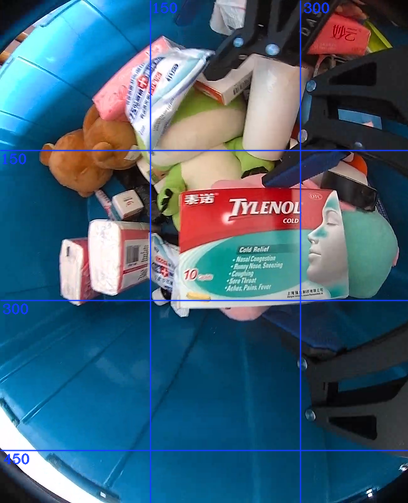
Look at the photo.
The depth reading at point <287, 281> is 10 cm.
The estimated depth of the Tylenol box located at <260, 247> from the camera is 10 cm.
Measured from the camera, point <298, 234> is 10 cm away.
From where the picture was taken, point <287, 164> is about 9 cm away.
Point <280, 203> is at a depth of 10 cm.
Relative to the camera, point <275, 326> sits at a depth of 9 cm.
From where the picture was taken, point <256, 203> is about 11 cm away.
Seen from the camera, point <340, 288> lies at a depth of 10 cm.
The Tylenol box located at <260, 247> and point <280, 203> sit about 3 cm from each other.
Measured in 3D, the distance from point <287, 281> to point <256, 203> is 5 cm.
